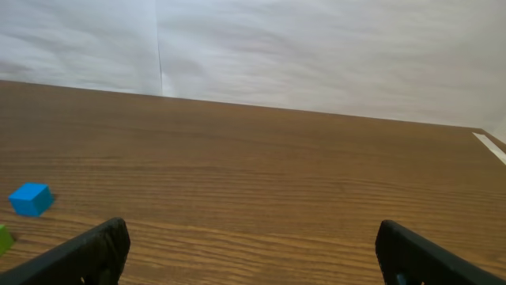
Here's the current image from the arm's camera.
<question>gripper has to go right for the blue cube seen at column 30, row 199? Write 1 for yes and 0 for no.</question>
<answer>0</answer>
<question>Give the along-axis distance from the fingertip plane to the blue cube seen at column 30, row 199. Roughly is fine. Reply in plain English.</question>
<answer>The approach depth from the fingertips to the blue cube seen at column 30, row 199 is about 15 cm.</answer>
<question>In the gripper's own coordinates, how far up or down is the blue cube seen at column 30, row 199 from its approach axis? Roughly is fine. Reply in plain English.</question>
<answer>The gripper's vertical error to the blue cube seen at column 30, row 199, expressed in its own frame, is 12 cm down.</answer>
